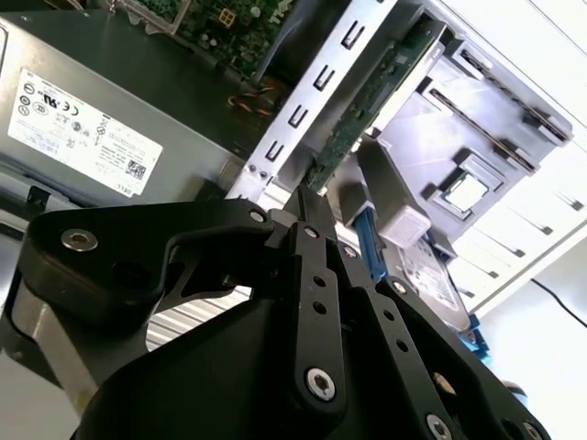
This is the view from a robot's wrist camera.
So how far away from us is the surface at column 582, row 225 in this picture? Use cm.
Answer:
Looks like 41.4 centimetres.
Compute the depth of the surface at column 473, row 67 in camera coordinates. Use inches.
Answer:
It's about 11.8 inches away.
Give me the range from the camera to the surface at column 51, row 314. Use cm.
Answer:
It's about 6.6 centimetres away.
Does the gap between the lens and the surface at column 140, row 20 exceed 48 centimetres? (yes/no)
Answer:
No.
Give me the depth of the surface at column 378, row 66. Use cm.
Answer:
Roughly 30.6 centimetres.
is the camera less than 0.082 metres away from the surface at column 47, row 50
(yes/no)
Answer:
No.
